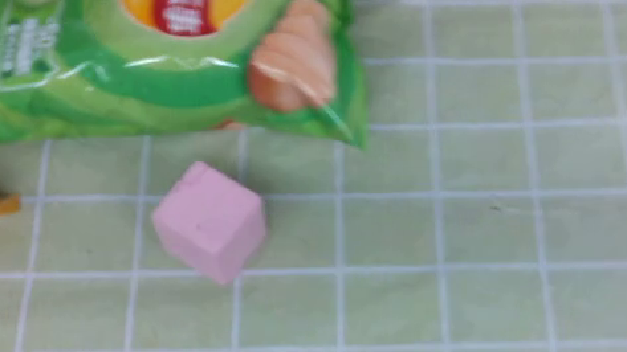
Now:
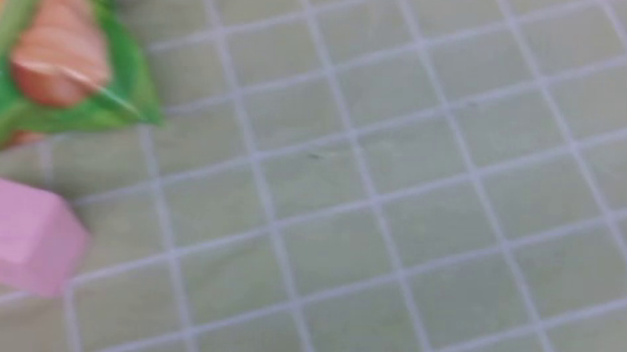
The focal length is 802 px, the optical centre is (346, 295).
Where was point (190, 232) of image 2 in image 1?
[362, 253]
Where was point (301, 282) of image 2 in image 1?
[456, 329]
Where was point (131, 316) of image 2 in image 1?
[292, 321]
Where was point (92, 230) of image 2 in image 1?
[271, 228]
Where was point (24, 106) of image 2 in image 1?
[246, 103]
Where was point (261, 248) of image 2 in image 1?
[426, 286]
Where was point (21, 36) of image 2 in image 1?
[265, 38]
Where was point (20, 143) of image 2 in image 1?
[223, 128]
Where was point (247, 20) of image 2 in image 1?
[458, 55]
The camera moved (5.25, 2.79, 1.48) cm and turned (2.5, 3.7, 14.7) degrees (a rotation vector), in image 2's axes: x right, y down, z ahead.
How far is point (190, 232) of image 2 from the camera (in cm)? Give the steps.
Match in image 1: (362, 253)
Lens distortion: small
With the camera's turn undone = (362, 253) rotated by (-2.5, -3.7, -14.7) degrees = (304, 292)
Disparity in x = 304 - 190 = 114 px
Pixels from centre = 304 - 346 = -42 px
Depth = (focal length * move right - pixels from centre * move ahead) / disparity = (802 * 5.25 - (-42) * 1.48) / 114 = (4210.5 - (-62.16)) / 114 = 4272.66 / 114 = 37.5 cm
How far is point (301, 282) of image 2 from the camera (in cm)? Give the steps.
Match in image 1: (456, 329)
Lens distortion: small
With the camera's turn undone = (456, 329) rotated by (-2.5, -3.7, -14.7) degrees = (414, 341)
Disparity in x = 414 - 301 = 113 px
Pixels from centre = 414 - 346 = 68 px
Depth = (focal length * move right - pixels from centre * move ahead) / disparity = (802 * 5.25 - 68 * 1.48) / 113 = (4210.5 - 100.64) / 113 = 4109.86 / 113 = 36.4 cm
